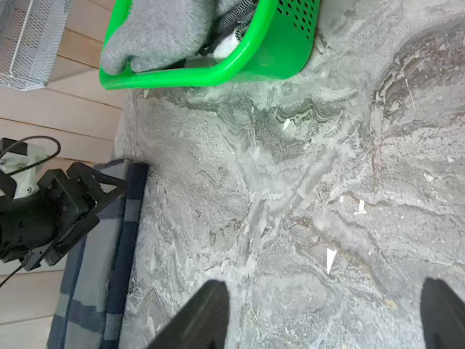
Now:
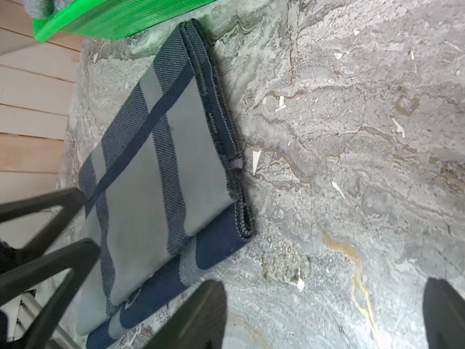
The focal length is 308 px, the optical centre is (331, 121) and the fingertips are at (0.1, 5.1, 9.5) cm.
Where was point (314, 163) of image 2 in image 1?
[400, 283]
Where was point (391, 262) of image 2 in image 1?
out of view
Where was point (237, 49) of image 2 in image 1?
[311, 135]
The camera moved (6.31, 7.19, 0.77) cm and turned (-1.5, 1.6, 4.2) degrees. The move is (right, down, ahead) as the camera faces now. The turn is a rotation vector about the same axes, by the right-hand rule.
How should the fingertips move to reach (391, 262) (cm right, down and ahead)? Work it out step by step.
Same point in image 1: out of view, so can't triangulate
Depth by eye: about 17.5 cm
Right of the camera: about 3.4 cm
Down from the camera: about 7.5 cm
Offset = (right, down, depth) - fingertips = (3.4, 7.5, 17.5) - (0.1, 5.1, 9.5) = (3.3, 2.4, 8.0) cm
Would closing now pinch that exact spot? no
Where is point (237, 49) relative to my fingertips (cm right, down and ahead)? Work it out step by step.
Same point in image 1: (311, 135)
Lens distortion: small, but non-square pixels can throw off triangulation
Depth by eye: about 30.1 cm
Right of the camera: about -9.2 cm
Down from the camera: about -6.5 cm
Offset = (right, down, depth) - fingertips = (-9.2, -6.5, 30.1) - (0.1, 5.1, 9.5) = (-9.3, -11.6, 20.6) cm
Would closing now pinch that exact spot? no
